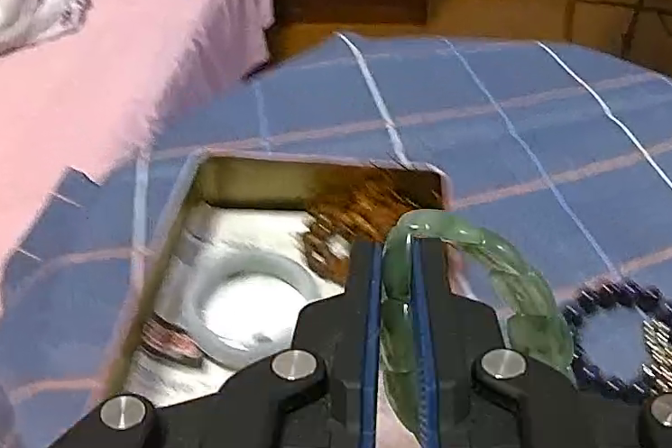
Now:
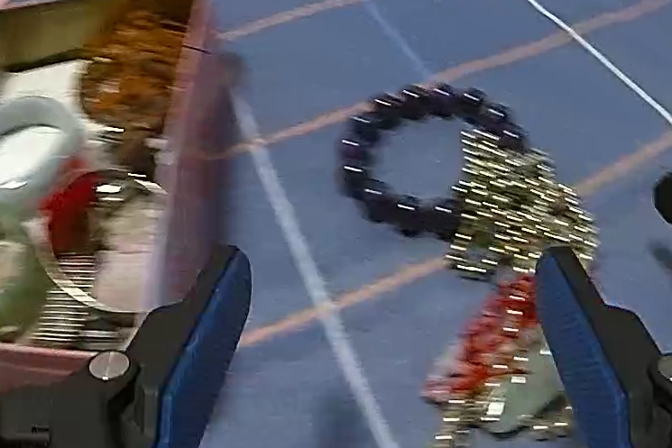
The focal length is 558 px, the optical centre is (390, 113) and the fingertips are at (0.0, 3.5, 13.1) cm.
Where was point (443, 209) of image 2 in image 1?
[638, 387]
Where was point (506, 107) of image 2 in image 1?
out of view
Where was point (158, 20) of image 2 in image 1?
[397, 198]
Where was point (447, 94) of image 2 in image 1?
[634, 290]
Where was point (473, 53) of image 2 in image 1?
[643, 248]
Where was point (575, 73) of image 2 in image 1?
out of view
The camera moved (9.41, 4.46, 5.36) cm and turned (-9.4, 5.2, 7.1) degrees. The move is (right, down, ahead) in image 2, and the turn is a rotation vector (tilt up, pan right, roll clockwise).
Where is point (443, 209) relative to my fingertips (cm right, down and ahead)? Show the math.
Match in image 1: (638, 387)
Lens distortion: too large to triangulate
Depth by eye ≈ 20.6 cm
Right of the camera = (x − centre x) × depth / focal length = (443 − 390) × 20.6 / 558 = 2.0 cm
Down from the camera = (y − centre y) × depth / focal length = (209 − 113) × 20.6 / 558 = 3.5 cm
From the fingertips = (right, down, depth) − fingertips = (2.0, 3.5, 20.6) − (0.0, 3.5, 13.1) = (2.0, 0.0, 7.5) cm
Would the fingertips close on that exact spot? no
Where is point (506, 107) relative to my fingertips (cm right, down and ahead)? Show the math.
Match in image 1: out of view, so can't triangulate
Depth by eye ≈ 25.0 cm
Right of the camera = (x − centre x) × depth / focal length = (506 − 390) × 25.0 / 558 = 5.2 cm
Down from the camera = (y − centre y) × depth / focal length = (107 − 113) × 25.0 / 558 = -0.3 cm
From the fingertips = (right, down, depth) − fingertips = (5.2, -0.3, 25.0) − (0.0, 3.5, 13.1) = (5.2, -3.8, 11.9) cm
Would the fingertips close on that exact spot? no
